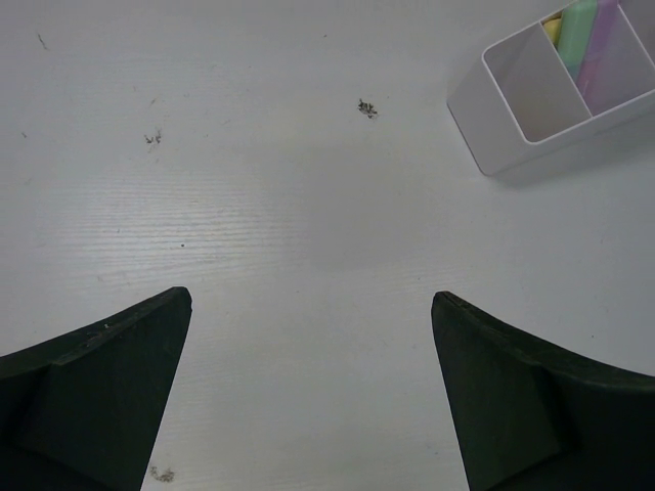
Moving straight along its axis, the tool tip reaches the level of the green marker located at (x=578, y=17) after 25cm.
The off-center distance of the organizer located at (x=513, y=87) from the gripper centerline is 18cm right.
Relative to the jaws, the side-to-side position of the lilac marker located at (x=599, y=35) is 23cm right.
From the hand's current position, the green marker located at (x=578, y=17) is to the right.
